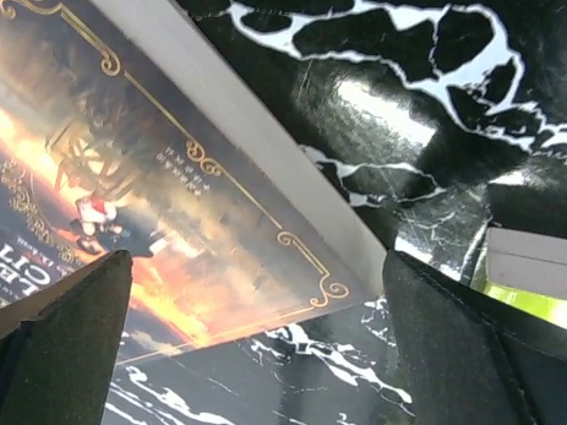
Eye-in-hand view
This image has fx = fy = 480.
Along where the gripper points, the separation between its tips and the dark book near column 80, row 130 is 3 centimeters.
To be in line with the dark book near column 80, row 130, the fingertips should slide 5 centimeters to the left.
